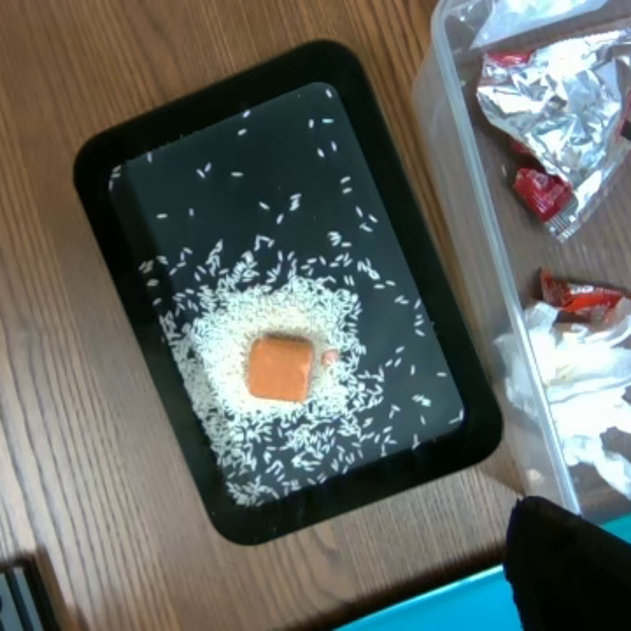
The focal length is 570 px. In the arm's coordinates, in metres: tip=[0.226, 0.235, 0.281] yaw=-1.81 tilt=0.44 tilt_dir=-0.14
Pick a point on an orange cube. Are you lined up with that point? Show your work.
Orange cube: at (281, 358)
Spot straight below the gripper: (255, 364)
Gap right in the image ≈ 0.017 m
Gap up in the image ≈ 0.004 m
Image right, in the arm's axes = (cos(yaw), sin(yaw)) = (cos(-1.81), sin(-1.81)) = (-0.237, -0.972)
Image up, in the arm's axes = (-sin(yaw), cos(yaw)) = (0.972, -0.237)
Move = gap right · image right + gap up · image up = 0.017 · (-0.237, -0.972) + 0.004 · (0.972, -0.237) = (0.000, -0.017) m
Goal = tip + move = (0.226, 0.235) + (0.000, -0.017) = (0.226, 0.218) m
Distance to move = √(0.000² + (-0.017)²) = 0.017 m
Lined up (within 0.02 m)? 0.017 < 0.02, so yes
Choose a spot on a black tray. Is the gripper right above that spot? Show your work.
Black tray: at (319, 62)
Spot straight below the gripper: (255, 364)
Gap right in the image ≈ 0.040 m
Gap up in the image ≈ 0.194 m
Image right, in the arm's axes = (cos(yaw), sin(yaw)) = (cos(-1.81), sin(-1.81)) = (-0.237, -0.972)
Image up, in the arm's axes = (-sin(yaw), cos(yaw)) = (0.972, -0.237)
Move = gap right · image right + gap up · image up = 0.040 · (-0.237, -0.972) + 0.194 · (0.972, -0.237) = (0.179, -0.085) m
Goal = tip + move = (0.226, 0.235) + (0.179, -0.085) = (0.405, 0.150) m
Distance to move = √(0.179² + (-0.085)²) = 0.198 m
Lined up (within 0.02 m)? 0.198 ≥ 0.02, so no
